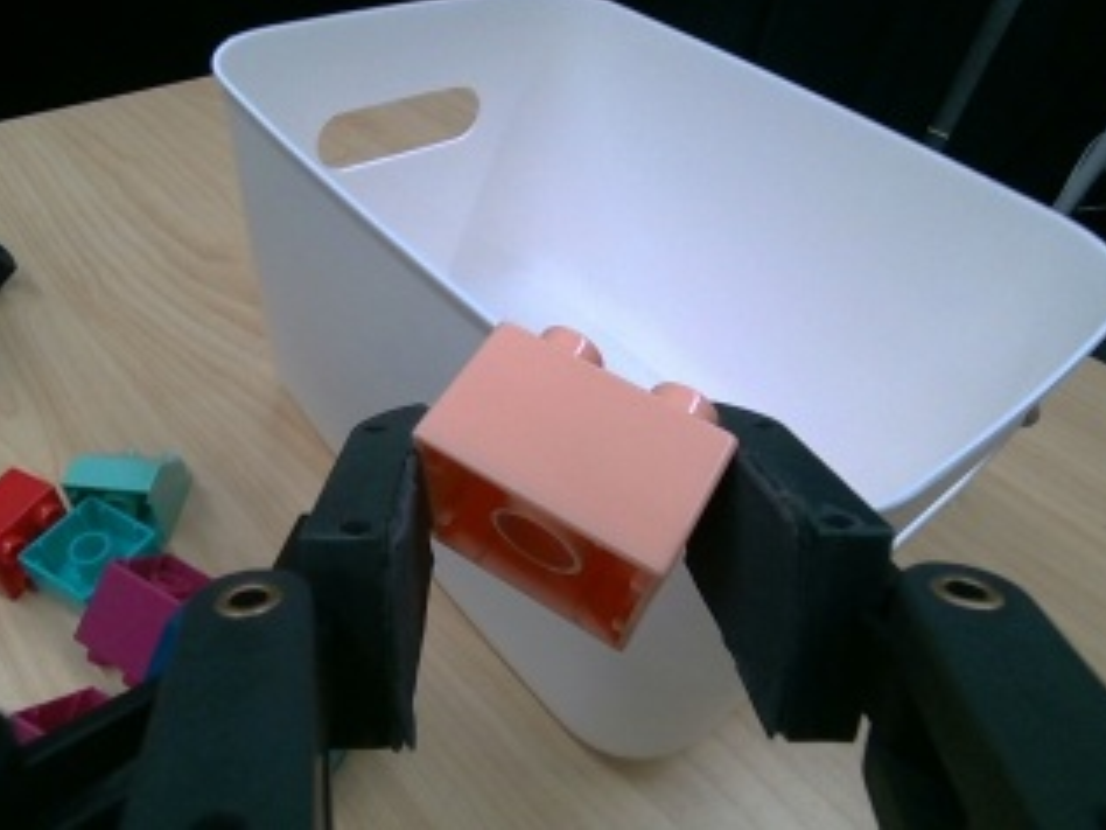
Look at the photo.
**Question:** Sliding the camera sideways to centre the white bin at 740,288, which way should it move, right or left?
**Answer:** right

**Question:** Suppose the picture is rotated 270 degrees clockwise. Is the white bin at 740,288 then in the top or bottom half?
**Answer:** top

